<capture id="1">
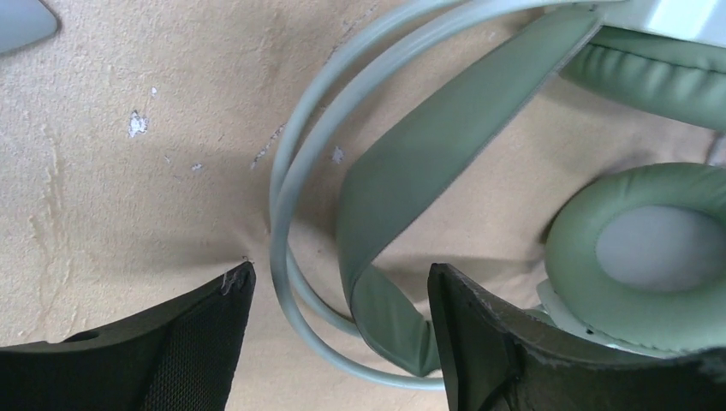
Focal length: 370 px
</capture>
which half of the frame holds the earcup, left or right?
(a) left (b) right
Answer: b
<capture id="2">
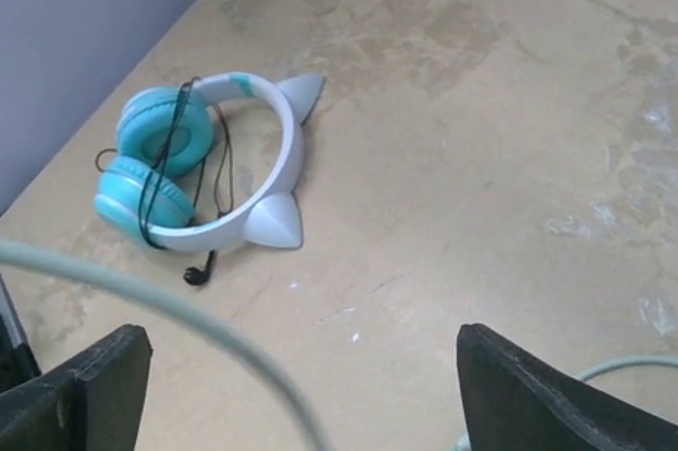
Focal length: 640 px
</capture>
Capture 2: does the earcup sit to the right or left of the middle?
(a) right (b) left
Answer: b
